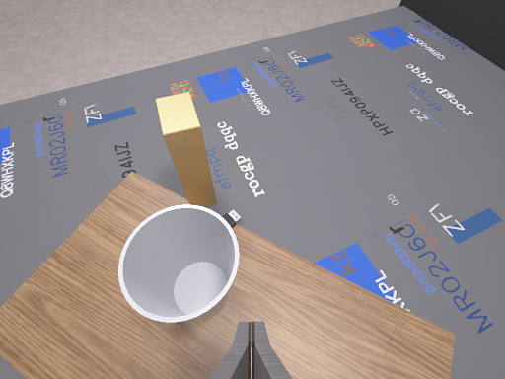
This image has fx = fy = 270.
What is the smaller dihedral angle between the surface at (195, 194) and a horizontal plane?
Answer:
90°
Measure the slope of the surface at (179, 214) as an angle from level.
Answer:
82°
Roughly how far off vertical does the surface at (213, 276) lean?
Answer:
90°
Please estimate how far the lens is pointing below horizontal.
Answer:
58°
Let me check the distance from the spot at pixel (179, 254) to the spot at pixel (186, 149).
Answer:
103 millimeters
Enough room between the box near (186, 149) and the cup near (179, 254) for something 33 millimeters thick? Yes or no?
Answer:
yes
